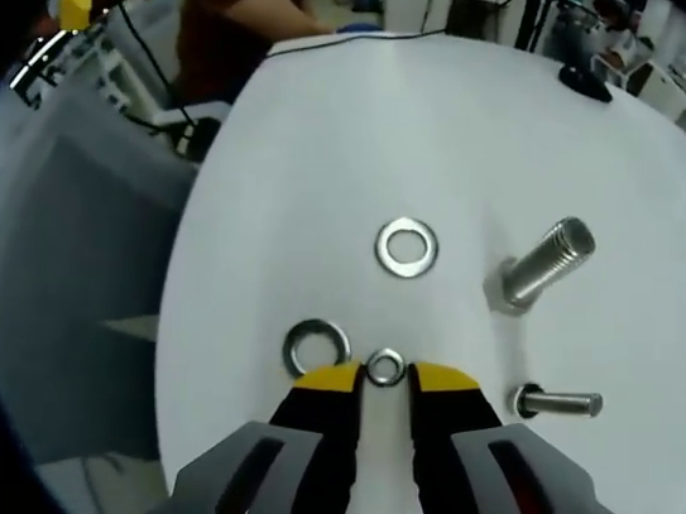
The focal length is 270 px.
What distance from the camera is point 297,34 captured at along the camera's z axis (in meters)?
0.370

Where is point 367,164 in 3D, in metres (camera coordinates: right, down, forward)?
(0.016, -0.064, 0.177)

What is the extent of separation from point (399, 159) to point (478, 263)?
9.0cm

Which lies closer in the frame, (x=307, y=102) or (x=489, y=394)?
(x=489, y=394)

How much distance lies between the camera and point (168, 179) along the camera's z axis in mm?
204

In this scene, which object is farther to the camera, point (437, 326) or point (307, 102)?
point (307, 102)

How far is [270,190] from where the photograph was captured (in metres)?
0.178

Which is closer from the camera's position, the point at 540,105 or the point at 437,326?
the point at 437,326

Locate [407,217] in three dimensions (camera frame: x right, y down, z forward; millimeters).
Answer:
(38, -23, 156)

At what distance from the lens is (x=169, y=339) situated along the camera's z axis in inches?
5.63

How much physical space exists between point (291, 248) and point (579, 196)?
0.723 feet

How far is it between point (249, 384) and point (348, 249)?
95 millimetres

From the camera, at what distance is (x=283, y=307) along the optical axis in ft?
0.470

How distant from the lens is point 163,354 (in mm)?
139

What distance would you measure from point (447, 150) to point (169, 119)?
65.2 centimetres

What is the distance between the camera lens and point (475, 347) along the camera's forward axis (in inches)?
4.75

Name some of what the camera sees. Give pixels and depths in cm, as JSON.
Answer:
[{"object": "large upright bolt", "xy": [543, 262], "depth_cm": 8.4}, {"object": "small washer", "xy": [385, 369], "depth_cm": 12.4}, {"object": "small upright bolt", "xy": [556, 404], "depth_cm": 7.0}, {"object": "white table", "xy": [379, 128], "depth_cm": 19.2}]

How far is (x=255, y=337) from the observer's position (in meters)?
0.138
